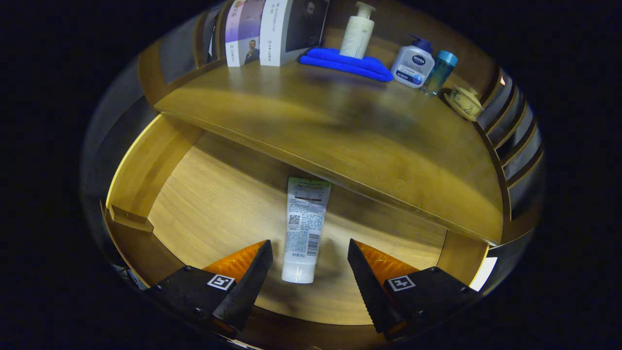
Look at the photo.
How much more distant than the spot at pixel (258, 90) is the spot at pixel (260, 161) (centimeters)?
9.0 cm.
